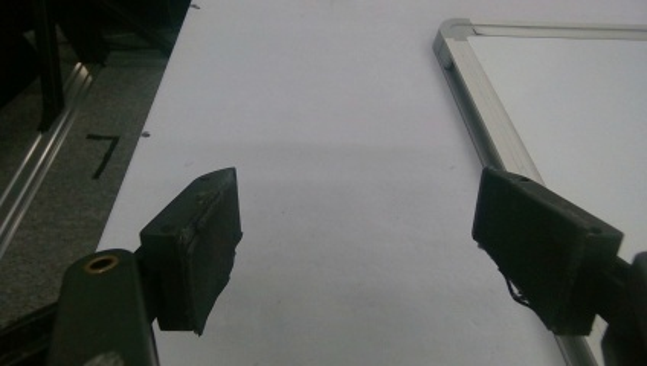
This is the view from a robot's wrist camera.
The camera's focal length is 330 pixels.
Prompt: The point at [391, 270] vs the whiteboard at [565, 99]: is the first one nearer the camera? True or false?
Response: true

